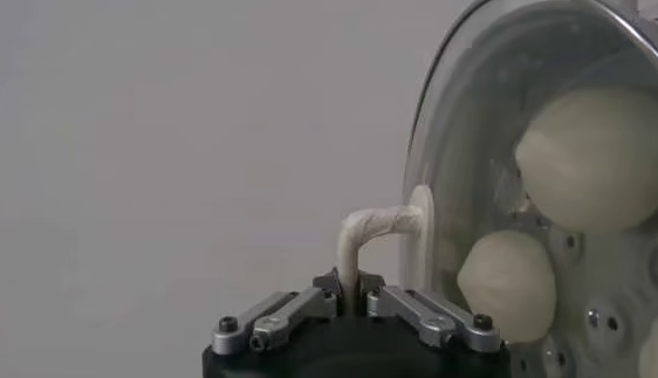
The camera depth at point (49, 246) is 440 mm.
The camera depth at point (25, 15) is 421 mm.
The camera depth at point (166, 56) is 440 mm.
The camera depth at point (134, 80) is 438 mm.
The camera depth at point (372, 18) is 463 mm.
The camera depth at point (25, 80) is 424 mm.
Looking through the camera, point (294, 233) is about 471 mm away.
The 3D distance between point (25, 15) and point (49, 246) comes to 261 mm.
